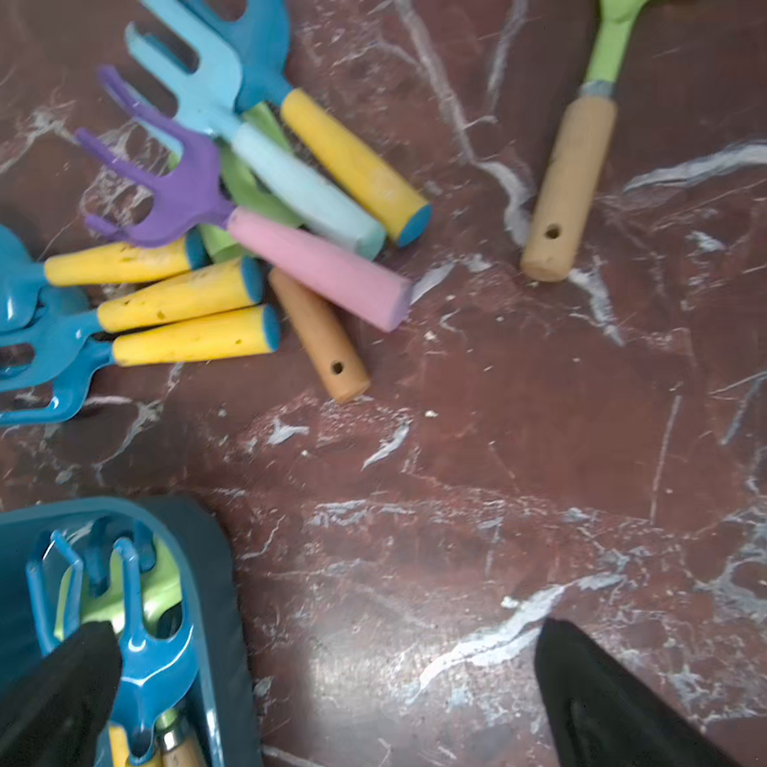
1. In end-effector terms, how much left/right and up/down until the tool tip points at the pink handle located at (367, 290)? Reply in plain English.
0.019 meters right and 0.033 meters up should do it.
